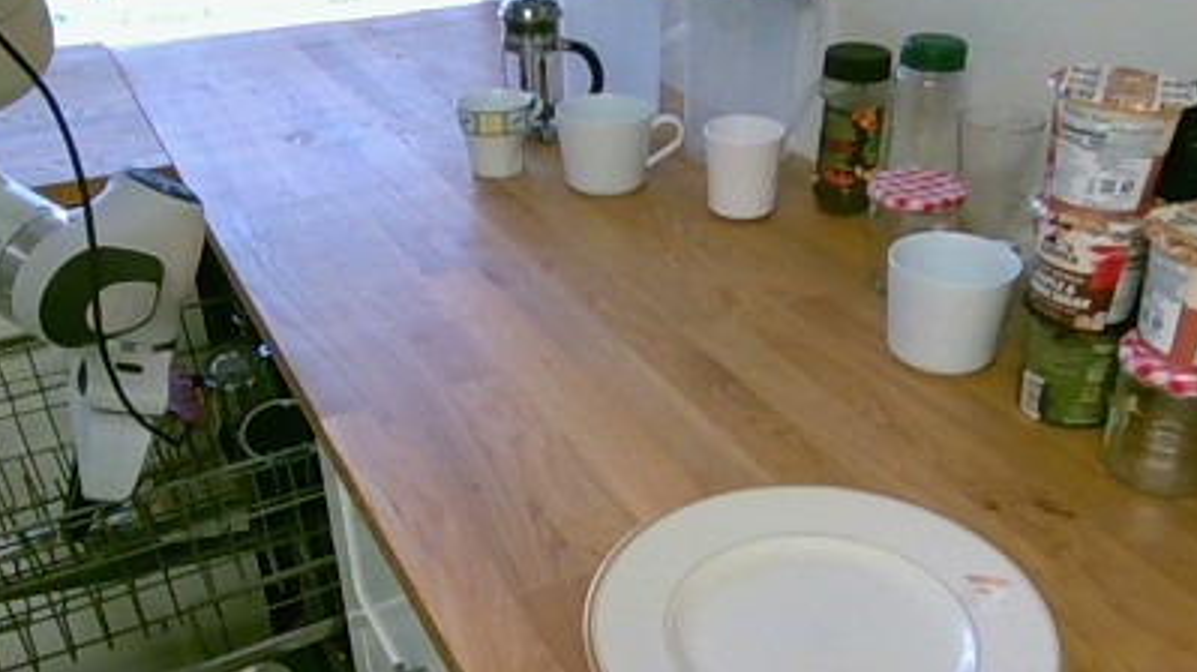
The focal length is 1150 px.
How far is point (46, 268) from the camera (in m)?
0.841
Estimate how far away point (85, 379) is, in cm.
92.8
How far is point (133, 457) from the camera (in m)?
0.952
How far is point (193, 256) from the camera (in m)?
0.963
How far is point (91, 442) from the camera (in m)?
0.932
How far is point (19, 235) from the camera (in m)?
0.850
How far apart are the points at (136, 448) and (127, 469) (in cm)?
2.0
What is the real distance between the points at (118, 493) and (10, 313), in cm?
17.4
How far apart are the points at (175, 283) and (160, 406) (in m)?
0.103
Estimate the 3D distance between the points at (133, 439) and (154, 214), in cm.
18.5
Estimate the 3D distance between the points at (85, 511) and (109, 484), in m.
0.120
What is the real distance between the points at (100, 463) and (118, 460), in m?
0.014
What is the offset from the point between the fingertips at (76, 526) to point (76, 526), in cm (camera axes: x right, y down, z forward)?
0.6, -0.1, -1.1
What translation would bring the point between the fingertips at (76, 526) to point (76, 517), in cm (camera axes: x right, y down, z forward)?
0.9, -1.0, -1.8
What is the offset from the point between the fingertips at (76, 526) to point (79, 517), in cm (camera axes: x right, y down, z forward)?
1.1, -1.0, -1.7
